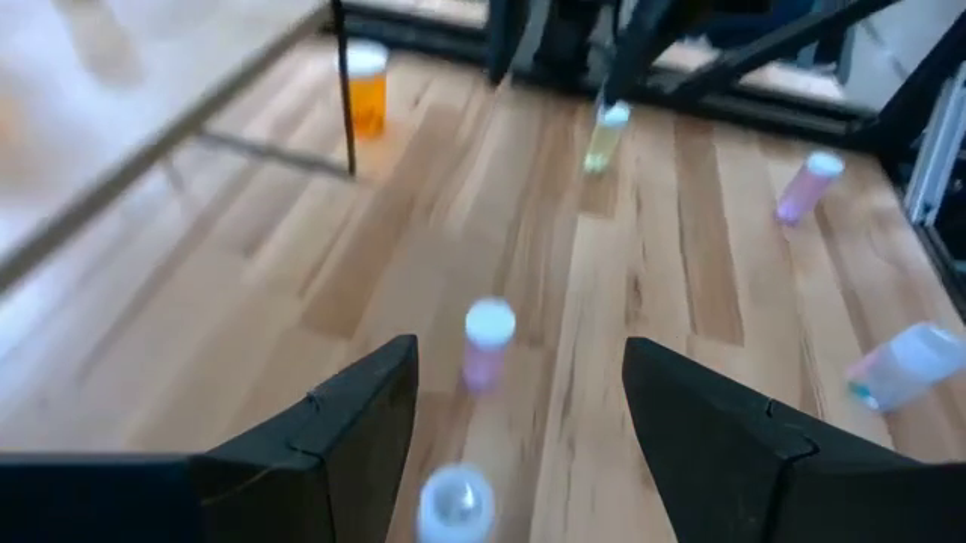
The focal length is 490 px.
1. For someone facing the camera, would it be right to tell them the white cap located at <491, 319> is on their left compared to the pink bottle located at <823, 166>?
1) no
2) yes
1
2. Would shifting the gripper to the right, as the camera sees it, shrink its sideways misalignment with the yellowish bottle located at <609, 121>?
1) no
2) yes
2
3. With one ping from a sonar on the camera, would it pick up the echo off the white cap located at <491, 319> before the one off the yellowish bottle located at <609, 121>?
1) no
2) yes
2
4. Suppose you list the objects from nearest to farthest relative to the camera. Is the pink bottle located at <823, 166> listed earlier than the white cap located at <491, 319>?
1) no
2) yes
1
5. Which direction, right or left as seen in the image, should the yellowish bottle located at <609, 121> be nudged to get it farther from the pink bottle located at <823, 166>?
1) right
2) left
2
